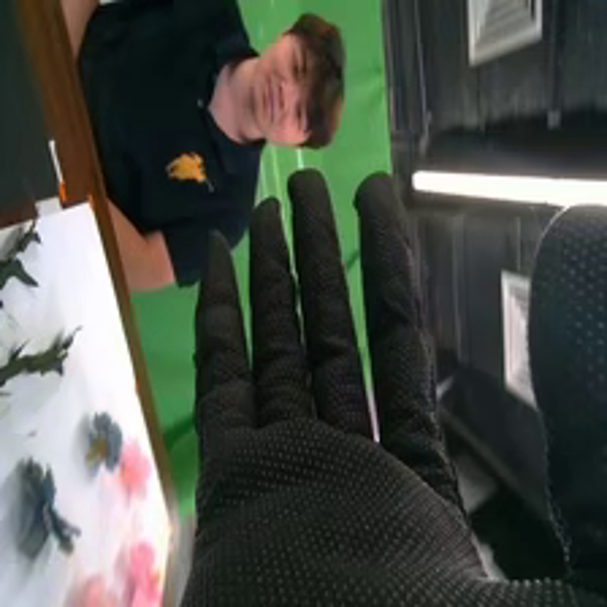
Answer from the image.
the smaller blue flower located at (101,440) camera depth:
28.9 centimeters
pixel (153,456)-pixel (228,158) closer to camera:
Pixel (153,456)
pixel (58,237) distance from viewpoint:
29.0 centimeters
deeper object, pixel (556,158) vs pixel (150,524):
Pixel (556,158)
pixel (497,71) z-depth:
183.3 centimeters
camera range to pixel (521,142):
179.9 centimeters
